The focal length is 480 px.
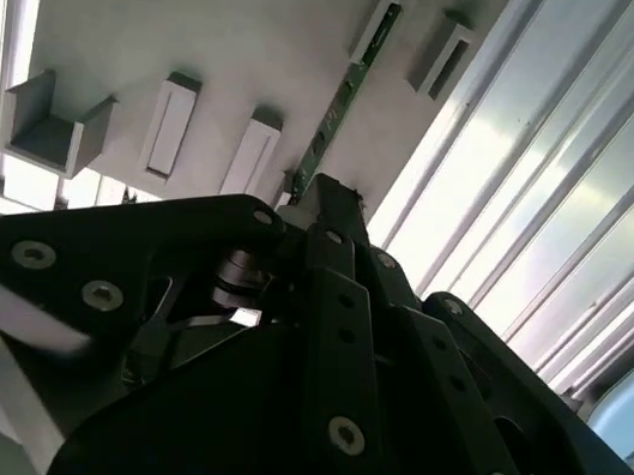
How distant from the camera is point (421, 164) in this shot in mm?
279

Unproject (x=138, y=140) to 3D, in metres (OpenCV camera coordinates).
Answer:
(-0.101, -0.055, 0.263)

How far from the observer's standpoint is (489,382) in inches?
4.32

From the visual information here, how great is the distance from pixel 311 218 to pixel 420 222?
0.173m

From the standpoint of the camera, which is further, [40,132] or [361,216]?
[40,132]

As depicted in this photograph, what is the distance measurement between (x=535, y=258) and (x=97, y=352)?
0.300 metres

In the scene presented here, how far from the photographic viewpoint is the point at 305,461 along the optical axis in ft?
0.198

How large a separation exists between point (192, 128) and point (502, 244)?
0.204m

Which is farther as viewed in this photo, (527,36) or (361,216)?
(527,36)

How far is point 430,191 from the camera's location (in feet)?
0.947

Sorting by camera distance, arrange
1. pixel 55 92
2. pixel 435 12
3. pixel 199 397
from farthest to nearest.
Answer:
pixel 55 92, pixel 435 12, pixel 199 397

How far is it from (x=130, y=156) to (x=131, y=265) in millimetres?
208

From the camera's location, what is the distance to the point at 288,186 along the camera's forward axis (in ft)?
0.863

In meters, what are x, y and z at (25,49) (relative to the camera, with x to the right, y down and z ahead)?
(-0.156, -0.101, 0.245)

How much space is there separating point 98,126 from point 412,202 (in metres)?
0.183

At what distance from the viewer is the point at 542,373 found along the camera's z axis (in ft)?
1.214

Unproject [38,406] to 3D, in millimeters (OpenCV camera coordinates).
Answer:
(-39, 24, 65)

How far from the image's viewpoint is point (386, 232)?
304 mm

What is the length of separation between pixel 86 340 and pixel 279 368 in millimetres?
31

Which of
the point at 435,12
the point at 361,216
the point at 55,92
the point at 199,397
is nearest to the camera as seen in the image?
the point at 199,397

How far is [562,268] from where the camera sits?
1.039 ft

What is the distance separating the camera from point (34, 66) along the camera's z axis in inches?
9.54
